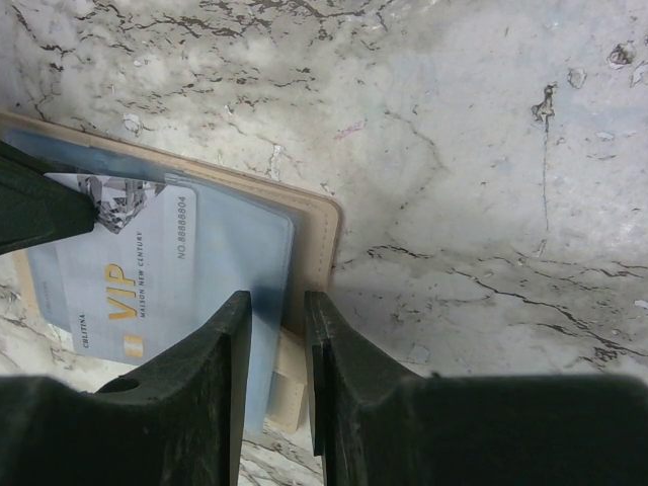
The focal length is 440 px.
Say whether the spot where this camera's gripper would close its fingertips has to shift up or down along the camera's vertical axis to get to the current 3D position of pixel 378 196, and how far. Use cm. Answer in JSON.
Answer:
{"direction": "up", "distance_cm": 3.3}

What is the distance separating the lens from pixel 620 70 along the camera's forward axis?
101mm

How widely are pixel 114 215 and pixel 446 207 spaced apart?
117mm

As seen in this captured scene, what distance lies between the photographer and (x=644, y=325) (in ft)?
0.39

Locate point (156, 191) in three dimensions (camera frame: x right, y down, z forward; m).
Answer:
(-0.060, -0.018, 0.153)

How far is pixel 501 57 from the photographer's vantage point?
108 mm

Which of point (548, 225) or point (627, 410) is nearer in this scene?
point (627, 410)

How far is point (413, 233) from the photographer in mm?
133

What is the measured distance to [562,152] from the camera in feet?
0.36

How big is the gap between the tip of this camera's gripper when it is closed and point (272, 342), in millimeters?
21

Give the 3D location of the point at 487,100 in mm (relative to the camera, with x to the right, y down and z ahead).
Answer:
(41, -36, 113)

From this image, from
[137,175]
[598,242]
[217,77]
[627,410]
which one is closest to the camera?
[627,410]

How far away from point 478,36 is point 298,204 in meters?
0.07

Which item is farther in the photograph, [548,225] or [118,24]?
[118,24]

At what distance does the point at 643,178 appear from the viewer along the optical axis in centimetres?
10.8

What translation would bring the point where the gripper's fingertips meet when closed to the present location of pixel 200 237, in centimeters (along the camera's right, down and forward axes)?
(-2.9, -2.1, 0.8)

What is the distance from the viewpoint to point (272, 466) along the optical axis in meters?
0.20

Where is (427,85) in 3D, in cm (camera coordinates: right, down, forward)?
(2.7, -4.1, 11.6)

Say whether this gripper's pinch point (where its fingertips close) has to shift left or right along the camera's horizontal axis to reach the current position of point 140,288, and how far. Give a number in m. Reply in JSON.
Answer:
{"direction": "left", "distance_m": 0.058}

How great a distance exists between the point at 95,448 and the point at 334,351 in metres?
0.06

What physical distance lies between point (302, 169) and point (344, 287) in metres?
0.04

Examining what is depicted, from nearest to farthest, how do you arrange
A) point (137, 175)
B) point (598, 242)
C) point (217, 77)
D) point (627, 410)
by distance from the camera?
point (627, 410) → point (598, 242) → point (217, 77) → point (137, 175)

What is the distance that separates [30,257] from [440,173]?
7.31 inches

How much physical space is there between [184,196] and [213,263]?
26 millimetres

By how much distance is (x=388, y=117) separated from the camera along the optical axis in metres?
0.12

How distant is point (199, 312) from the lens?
169 mm

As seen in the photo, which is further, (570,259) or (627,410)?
(570,259)
